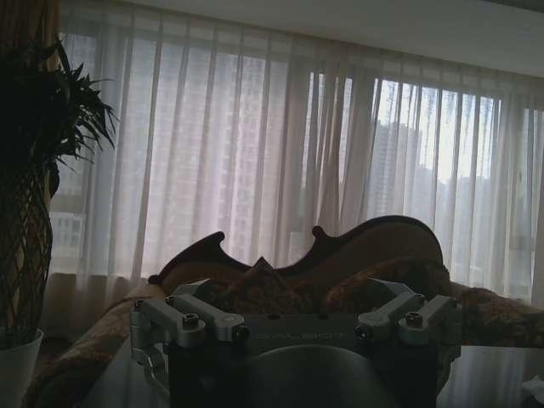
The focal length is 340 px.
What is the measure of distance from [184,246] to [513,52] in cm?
257.0

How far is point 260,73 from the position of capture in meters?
2.40

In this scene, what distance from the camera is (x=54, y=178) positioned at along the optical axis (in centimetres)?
168.6

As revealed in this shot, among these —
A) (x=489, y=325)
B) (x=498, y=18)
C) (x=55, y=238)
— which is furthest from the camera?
(x=55, y=238)

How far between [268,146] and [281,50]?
71.4 centimetres

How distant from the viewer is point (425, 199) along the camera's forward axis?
8.613ft

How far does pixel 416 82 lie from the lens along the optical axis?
262.5 cm

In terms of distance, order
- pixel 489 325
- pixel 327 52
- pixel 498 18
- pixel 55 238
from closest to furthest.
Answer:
pixel 489 325 → pixel 498 18 → pixel 55 238 → pixel 327 52

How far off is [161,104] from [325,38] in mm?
1288

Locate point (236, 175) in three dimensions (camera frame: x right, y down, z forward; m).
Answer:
(-0.257, -0.225, 2.376)

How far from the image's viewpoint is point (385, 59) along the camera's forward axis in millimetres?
2584

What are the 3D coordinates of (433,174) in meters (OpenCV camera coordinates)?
(1.274, -0.258, 2.637)

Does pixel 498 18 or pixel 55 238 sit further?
pixel 55 238

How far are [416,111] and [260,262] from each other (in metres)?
1.88

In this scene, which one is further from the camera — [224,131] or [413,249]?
[224,131]

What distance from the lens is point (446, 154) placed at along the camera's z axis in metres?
2.65

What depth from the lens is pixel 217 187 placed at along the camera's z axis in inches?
92.66

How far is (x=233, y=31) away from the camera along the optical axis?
236.4cm

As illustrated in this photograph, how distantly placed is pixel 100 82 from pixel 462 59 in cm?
255.5

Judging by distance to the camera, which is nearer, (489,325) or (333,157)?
(489,325)

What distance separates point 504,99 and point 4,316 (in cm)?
369.3

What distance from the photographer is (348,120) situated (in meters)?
2.53

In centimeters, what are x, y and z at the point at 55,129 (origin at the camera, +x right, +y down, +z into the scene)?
(-99.0, -35.3, 150.5)
